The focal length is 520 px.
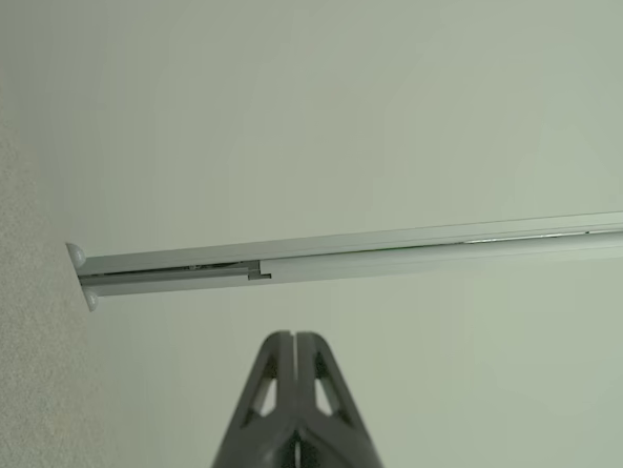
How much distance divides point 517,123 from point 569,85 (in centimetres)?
7.8

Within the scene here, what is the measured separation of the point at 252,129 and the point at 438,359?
1.583ft

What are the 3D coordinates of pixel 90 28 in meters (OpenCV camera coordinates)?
(-0.256, -0.238, 0.632)

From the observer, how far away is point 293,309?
80.2 cm

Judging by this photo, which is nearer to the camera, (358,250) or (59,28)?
(59,28)

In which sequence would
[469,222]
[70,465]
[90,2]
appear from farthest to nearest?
[469,222]
[90,2]
[70,465]

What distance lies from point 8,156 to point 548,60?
2.083 feet

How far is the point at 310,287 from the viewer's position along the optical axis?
0.79 meters

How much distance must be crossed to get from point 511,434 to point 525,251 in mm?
393

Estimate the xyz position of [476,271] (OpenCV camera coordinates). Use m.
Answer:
(0.259, 0.059, 0.797)

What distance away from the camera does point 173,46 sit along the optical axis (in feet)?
2.13

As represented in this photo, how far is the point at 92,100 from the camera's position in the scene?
0.66 metres

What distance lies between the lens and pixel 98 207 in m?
0.71

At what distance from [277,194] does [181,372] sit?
0.35 m

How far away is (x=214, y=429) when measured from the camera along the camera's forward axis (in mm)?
881

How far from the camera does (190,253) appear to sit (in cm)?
75.5

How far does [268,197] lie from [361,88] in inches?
7.36

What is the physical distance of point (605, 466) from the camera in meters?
0.99

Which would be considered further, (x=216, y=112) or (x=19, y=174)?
(x=216, y=112)

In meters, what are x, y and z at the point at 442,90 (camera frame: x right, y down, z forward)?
(0.172, -0.182, 0.694)

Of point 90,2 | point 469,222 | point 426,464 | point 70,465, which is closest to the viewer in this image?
point 70,465

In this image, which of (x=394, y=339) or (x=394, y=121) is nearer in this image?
(x=394, y=121)

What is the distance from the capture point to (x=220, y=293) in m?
0.78
